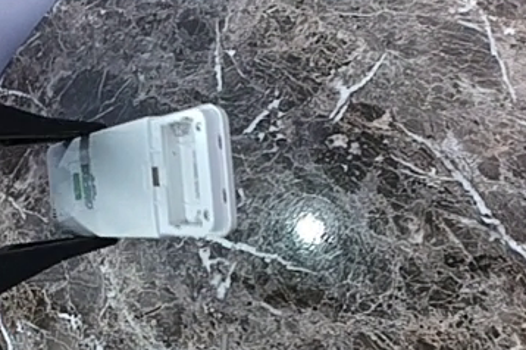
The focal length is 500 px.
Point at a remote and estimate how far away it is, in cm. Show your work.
Pixel: (147, 174)
Edges: (136, 119), (145, 238)
Apparent size = sqrt((145 - 136)^2 + (238 - 119)^2) = 119 px
Real size: about 5.4 cm
Distance = focal length * real size / apparent size = 500 * 5.4 / 119 = 22.7 cm
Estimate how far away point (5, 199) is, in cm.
52.9
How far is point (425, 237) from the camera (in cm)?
30.4
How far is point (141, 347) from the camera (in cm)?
38.2
